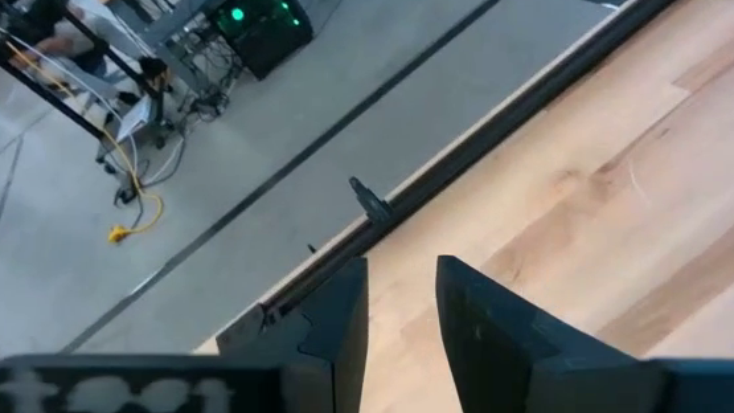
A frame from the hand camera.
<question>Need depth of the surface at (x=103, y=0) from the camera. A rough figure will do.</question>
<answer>about 2.49 m</answer>
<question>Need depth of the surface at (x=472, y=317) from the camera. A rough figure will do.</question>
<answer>about 0.08 m</answer>
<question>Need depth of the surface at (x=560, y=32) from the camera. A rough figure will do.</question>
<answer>about 1.70 m</answer>
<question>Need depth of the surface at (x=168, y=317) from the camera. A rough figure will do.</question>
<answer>about 1.93 m</answer>
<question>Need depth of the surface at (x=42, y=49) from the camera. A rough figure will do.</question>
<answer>about 2.71 m</answer>
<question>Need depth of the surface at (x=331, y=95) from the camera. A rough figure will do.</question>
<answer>about 2.26 m</answer>
